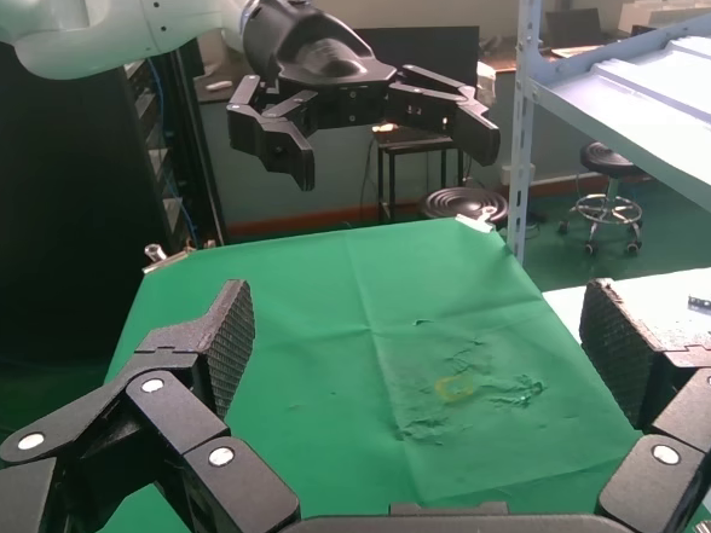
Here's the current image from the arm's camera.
Tell me the distance from the viewpoint to the point at 394,195.
A: 2.33 meters
B: 4.46 meters
A
Tell me the distance from the viewpoint to the point at 645,132.
A: 0.73 meters
B: 0.49 meters
B
Tell me the distance from the viewpoint to the point at 594,264.
A: 2.20 meters
B: 1.44 meters
C: 0.62 meters
D: 0.95 meters
A
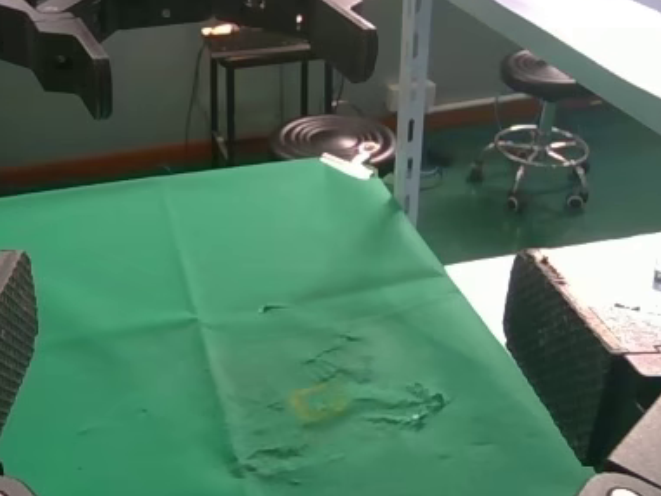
Tell me the distance from the viewpoint to the point at 54,325.
A: 0.67 meters
B: 1.39 meters
A
Tell me the distance from the viewpoint to the point at 179,44.
A: 2.32 meters
B: 3.61 meters
A
Tell me the distance from the viewpoint to the point at 382,493.
A: 0.54 meters
B: 0.16 meters
C: 0.29 meters
D: 1.01 meters
A
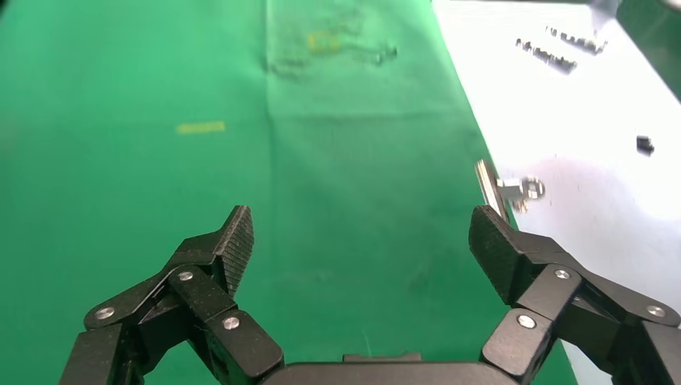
Tell me the distance from the viewpoint to the point at 128,39.
A: 0.44 meters
B: 0.94 meters
A
Tell me the distance from the viewpoint to the point at 414,20.
A: 0.51 meters
B: 0.78 meters
A
Tell me the distance from the viewpoint to the point at 243,62.
A: 0.26 meters
B: 0.16 meters
C: 0.44 meters
D: 0.73 meters
C
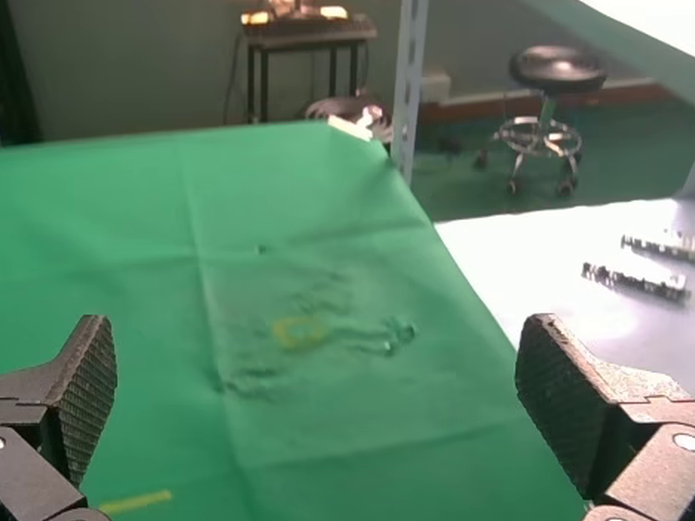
Tell me the distance from the viewpoint to the point at 397,241.
A: 0.67 meters
B: 1.28 meters
C: 4.68 meters
D: 2.45 meters
A
Tell me the distance from the viewpoint to the point at 113,8.
A: 4.29 meters
B: 17.56 meters
C: 2.12 meters
D: 8.68 meters
C
Tell me the distance from the viewpoint to the point at 472,370.
A: 0.54 meters
B: 0.38 meters
A
